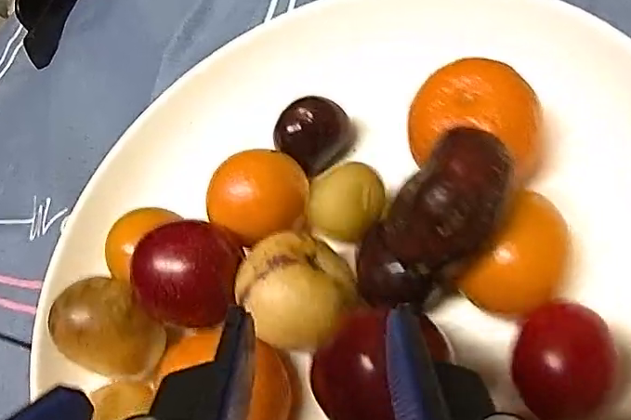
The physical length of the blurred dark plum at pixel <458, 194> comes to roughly 39 mm.
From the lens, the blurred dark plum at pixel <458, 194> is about 134 mm away.
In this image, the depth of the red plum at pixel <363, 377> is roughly 138 mm.
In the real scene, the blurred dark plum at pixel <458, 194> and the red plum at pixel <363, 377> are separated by 51 mm, point to point.
